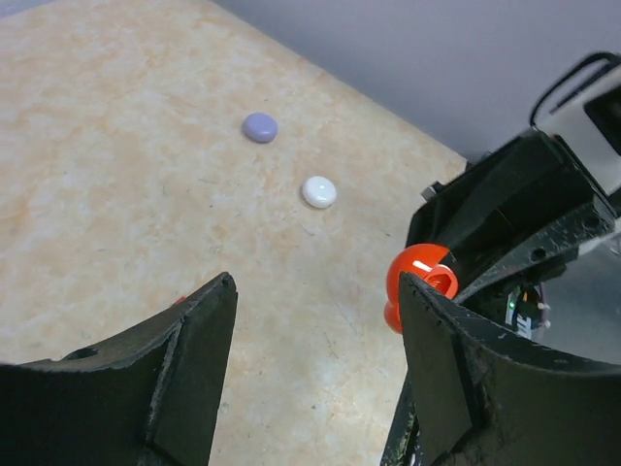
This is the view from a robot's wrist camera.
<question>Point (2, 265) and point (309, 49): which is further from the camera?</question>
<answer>point (309, 49)</answer>
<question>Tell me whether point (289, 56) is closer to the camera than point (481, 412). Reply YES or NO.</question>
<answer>NO</answer>
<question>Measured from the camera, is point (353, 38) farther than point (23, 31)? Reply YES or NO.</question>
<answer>YES</answer>
